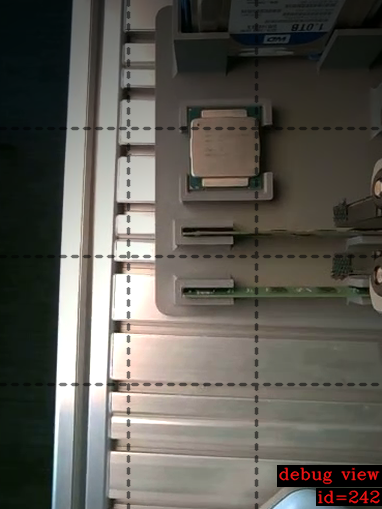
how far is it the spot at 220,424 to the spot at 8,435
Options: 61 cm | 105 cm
105 cm
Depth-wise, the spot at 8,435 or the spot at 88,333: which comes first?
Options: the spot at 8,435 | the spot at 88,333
the spot at 88,333
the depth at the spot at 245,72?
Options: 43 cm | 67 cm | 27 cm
27 cm
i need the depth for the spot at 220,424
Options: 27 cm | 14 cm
27 cm
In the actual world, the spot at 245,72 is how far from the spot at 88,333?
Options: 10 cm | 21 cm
21 cm
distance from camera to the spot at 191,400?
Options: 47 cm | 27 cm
27 cm
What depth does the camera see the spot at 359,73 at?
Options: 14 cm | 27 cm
27 cm
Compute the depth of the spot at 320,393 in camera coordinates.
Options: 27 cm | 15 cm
27 cm
